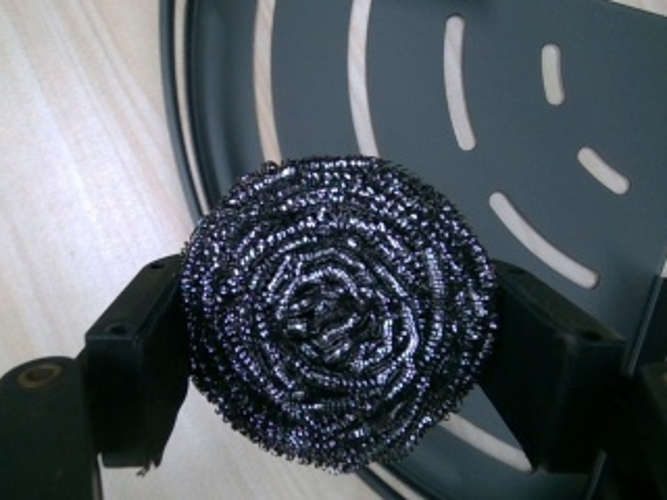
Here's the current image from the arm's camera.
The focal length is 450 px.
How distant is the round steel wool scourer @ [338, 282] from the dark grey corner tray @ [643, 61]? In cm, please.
19.7 cm

